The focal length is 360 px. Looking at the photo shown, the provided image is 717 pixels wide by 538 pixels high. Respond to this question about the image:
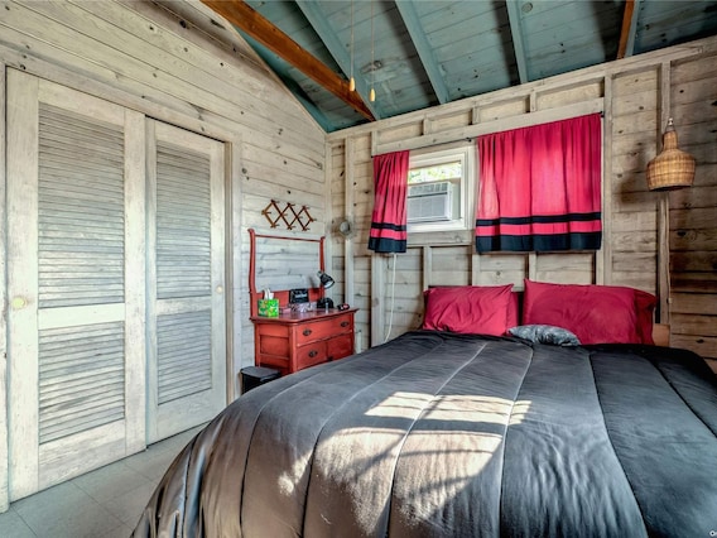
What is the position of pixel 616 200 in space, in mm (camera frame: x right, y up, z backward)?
(1761, 470, -2518)

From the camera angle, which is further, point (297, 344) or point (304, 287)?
point (304, 287)

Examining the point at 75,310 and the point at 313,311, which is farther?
the point at 313,311

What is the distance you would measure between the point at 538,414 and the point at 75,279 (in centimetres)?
230

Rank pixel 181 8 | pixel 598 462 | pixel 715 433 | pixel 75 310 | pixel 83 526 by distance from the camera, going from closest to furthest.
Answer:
pixel 598 462
pixel 715 433
pixel 83 526
pixel 75 310
pixel 181 8

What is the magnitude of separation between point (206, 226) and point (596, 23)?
2.96m

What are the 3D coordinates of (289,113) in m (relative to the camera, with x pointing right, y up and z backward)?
(-0.64, 1.44, -3.33)

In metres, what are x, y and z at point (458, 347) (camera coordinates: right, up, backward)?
(0.55, -0.44, -2.01)

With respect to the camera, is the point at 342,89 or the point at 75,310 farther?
the point at 342,89

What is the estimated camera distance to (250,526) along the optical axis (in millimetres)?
1028

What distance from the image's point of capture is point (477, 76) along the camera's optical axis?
9.48ft

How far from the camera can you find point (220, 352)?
2.74m

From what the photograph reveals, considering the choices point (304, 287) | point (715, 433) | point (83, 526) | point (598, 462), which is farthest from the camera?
point (304, 287)

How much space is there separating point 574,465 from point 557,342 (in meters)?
1.45

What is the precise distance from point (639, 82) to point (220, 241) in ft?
10.3

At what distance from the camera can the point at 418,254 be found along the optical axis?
329 centimetres

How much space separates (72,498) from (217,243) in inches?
65.9

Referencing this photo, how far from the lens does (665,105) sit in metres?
2.37

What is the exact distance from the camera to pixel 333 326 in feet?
10.1

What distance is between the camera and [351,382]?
53.2 inches

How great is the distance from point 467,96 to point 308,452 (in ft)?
9.99

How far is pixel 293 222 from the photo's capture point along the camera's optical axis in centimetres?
334

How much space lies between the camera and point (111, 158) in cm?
210
